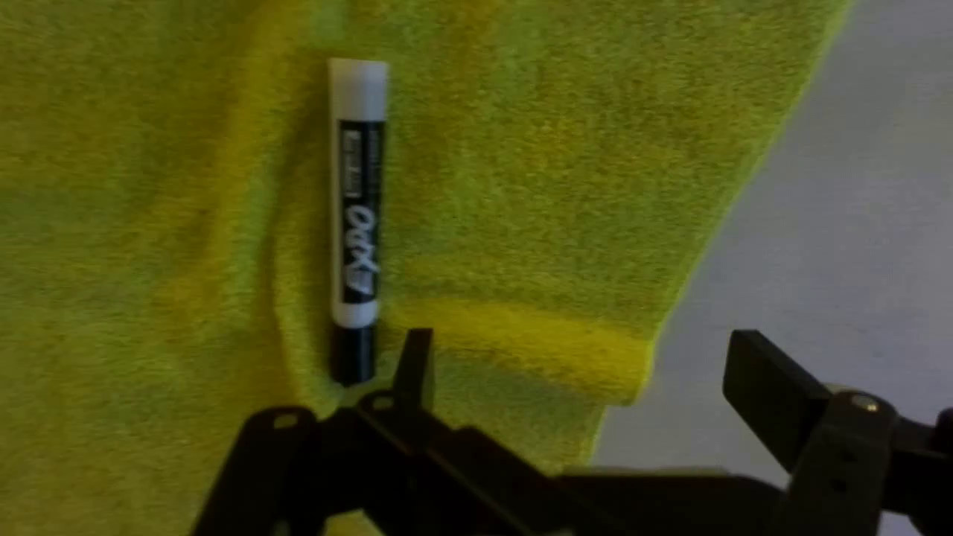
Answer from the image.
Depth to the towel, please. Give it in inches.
Relative to the camera, the towel sits at a depth of 7.5 in.
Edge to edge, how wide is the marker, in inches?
The marker measures 0.6 in across.
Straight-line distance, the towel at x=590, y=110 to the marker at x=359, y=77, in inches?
The actual distance between the towel at x=590, y=110 and the marker at x=359, y=77 is close to 3.1 in.
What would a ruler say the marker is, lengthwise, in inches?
A ruler laid along the marker would read about 4.6 in.
